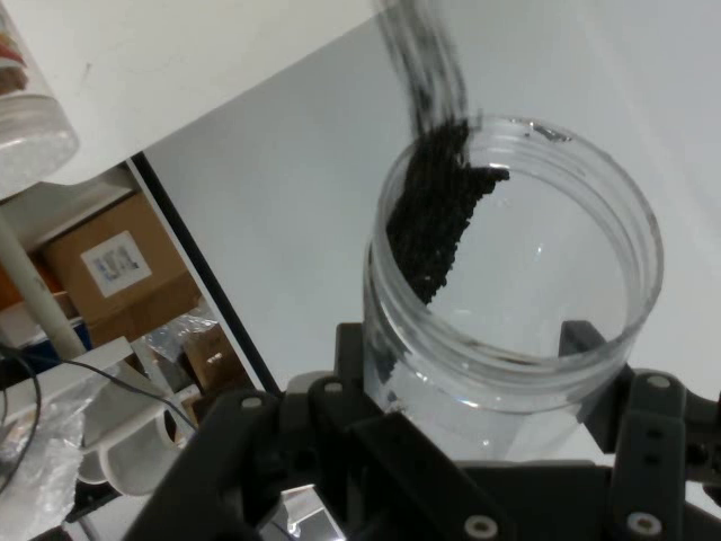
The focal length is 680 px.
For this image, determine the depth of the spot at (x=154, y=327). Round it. 128cm
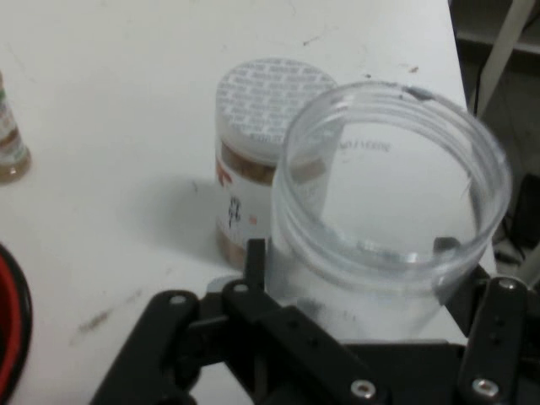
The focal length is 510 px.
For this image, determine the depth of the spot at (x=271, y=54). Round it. 48cm
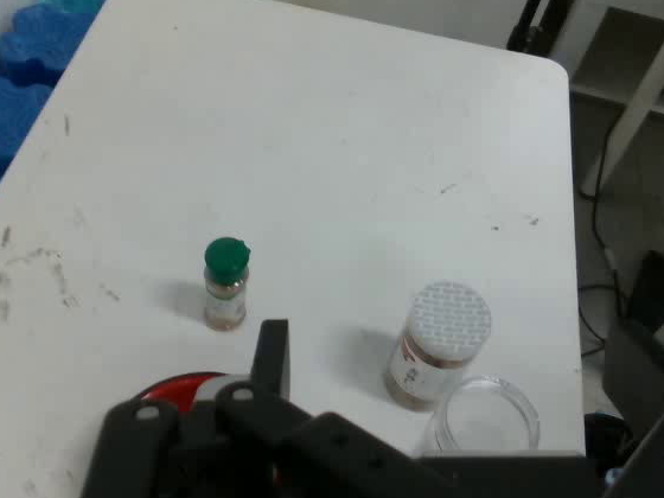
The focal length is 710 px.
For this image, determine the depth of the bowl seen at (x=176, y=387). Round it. 57cm
